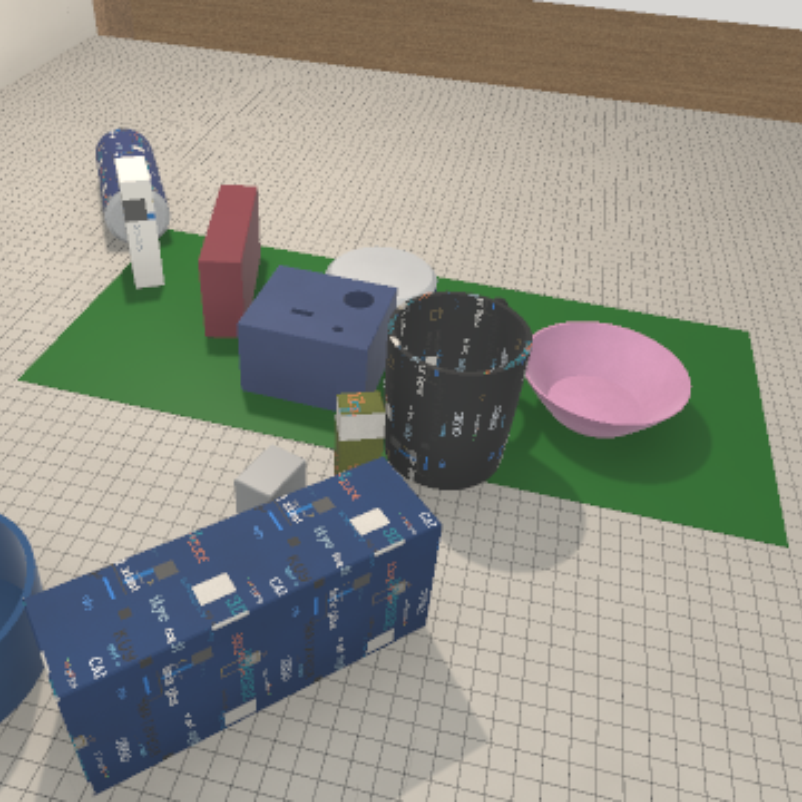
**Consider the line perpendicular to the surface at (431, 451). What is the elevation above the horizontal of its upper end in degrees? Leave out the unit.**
3

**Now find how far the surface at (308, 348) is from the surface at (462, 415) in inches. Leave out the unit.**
4.7

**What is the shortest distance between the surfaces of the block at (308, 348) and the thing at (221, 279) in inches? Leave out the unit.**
0.8

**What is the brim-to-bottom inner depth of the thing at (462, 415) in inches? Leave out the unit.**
3.5

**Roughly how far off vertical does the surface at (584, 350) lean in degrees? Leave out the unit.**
37

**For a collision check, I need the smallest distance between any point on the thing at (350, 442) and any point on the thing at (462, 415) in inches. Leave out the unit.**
0.4

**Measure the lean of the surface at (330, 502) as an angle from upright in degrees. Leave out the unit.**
90

